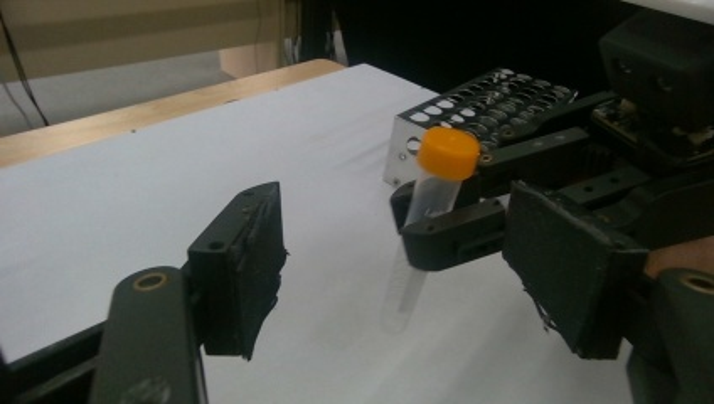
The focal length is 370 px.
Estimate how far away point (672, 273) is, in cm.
6.6
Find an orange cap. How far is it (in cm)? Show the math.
Position in the image: (450, 148)
Opposite edges: (421, 146), (475, 160)
Size in the image = sqrt((475 - 421)^2 + (160 - 146)^2) = 56 px
Real size ≈ 1.9 cm
Distance = focal length * real size / size in the image = 370 * 1.9 / 56 = 12.6 cm
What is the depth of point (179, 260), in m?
0.273
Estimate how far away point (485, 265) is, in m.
0.303
